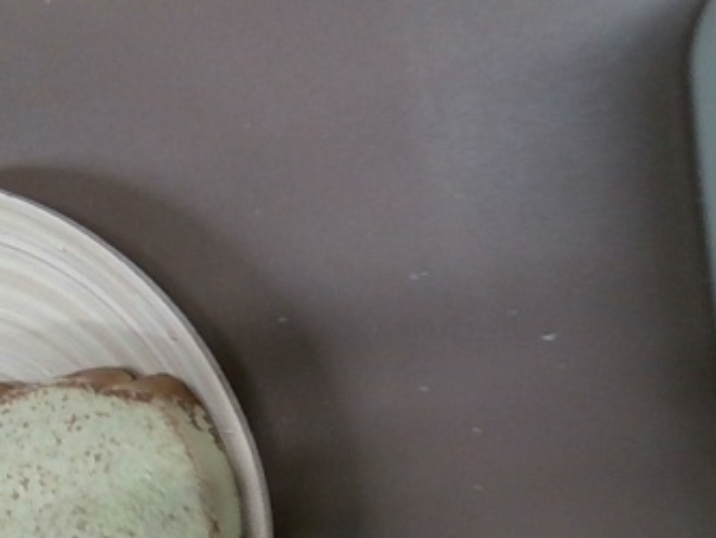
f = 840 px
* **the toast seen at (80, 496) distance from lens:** 341 mm
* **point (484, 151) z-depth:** 338 mm
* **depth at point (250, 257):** 359 mm
